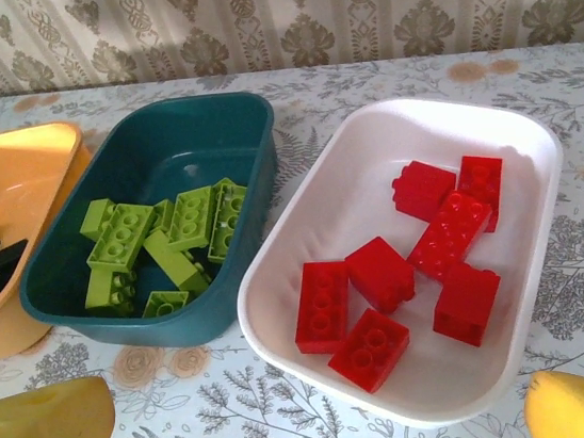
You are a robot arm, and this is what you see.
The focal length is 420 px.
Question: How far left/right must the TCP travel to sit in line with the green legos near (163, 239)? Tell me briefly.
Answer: Estimate: 12.3 centimetres left.

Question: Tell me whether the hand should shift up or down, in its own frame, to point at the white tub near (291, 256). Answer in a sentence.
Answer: It's down.

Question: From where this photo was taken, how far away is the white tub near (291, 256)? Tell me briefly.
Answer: Roughly 30.1 centimetres from the viewpoint.

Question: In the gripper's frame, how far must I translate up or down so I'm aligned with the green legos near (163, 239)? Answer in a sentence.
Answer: You'd move 7.3 centimetres down.

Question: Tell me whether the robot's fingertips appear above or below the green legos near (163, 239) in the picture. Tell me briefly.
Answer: In the picture, the robot's fingertips are below the green legos near (163, 239).

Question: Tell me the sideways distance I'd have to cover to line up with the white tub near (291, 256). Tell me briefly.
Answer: 1.6 centimetres left, more or less.

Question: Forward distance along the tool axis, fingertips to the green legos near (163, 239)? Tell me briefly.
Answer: Still 23.9 centimetres.

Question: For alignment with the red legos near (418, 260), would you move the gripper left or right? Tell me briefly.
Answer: Right, as far as I can tell.

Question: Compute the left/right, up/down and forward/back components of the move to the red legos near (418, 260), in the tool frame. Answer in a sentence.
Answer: Go 7.4 centimetres right, 6.8 centimetres down and 19.1 centimetres forward.

